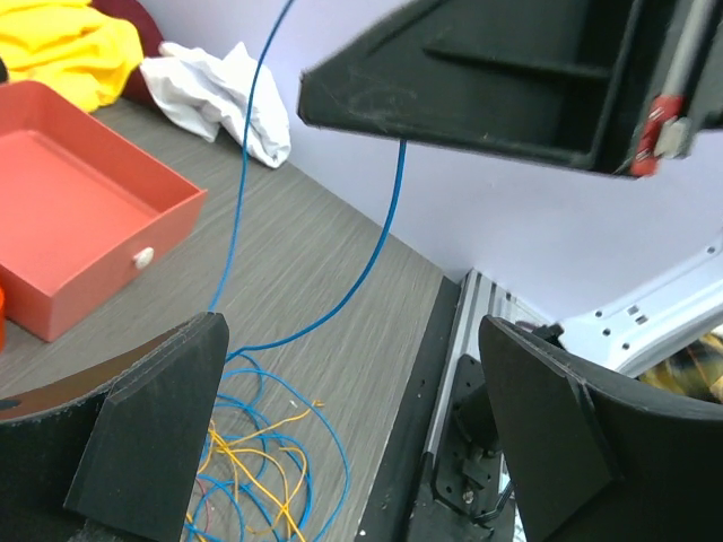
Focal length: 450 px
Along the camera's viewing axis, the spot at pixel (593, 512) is 3.1 inches out.
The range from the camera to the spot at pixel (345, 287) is 21.5 inches.
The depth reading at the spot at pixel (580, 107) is 4.8 inches.
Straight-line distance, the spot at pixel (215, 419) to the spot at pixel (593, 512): 12.9 inches.
